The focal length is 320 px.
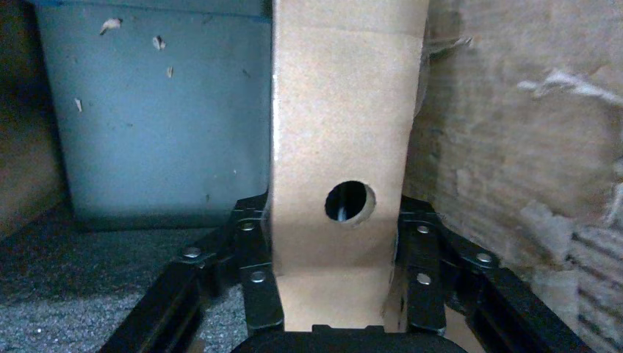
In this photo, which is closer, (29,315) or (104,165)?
(29,315)

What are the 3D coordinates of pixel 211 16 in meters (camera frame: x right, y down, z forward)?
(-0.076, -0.122, 0.238)

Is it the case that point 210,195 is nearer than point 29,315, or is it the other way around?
point 29,315

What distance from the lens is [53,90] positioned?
23.4cm

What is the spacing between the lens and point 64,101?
0.24m

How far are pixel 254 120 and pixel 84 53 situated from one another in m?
0.13

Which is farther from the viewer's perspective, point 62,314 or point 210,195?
point 210,195

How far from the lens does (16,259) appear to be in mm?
223

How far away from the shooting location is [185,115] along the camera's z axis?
25.9cm

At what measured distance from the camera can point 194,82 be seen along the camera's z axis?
25.2cm

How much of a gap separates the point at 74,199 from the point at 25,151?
0.159ft

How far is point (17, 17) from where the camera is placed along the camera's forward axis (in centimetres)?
21.4

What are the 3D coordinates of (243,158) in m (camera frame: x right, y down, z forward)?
(-0.061, -0.019, 0.280)

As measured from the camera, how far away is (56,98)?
23.6cm

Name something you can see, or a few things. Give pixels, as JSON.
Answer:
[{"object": "box", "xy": [341, 132]}]

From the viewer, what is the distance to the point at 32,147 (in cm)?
24.0

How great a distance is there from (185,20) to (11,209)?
7.59 inches

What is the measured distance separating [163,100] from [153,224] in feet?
0.36
